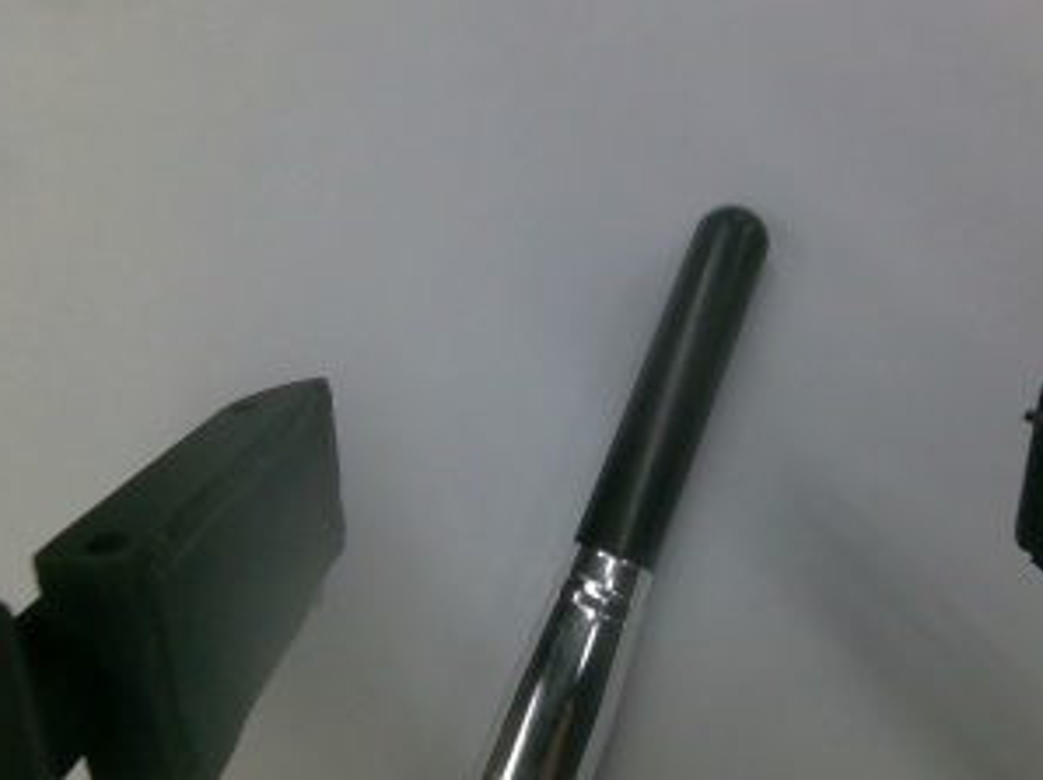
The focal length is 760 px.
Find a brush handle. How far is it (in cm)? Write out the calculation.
Pixel: (680, 393)
Edge pixels: (614, 552), (742, 212)
Apparent span = sqrt((742 - 614)^2 + (552 - 212)^2) = 363 px
Actual span ≈ 7.4 cm
Depth = focal length * actual span / apparent span = 760 * 7.4 / 363 = 15.5 cm
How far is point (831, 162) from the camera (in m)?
0.17
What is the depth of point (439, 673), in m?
0.15
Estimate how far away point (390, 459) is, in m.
0.17
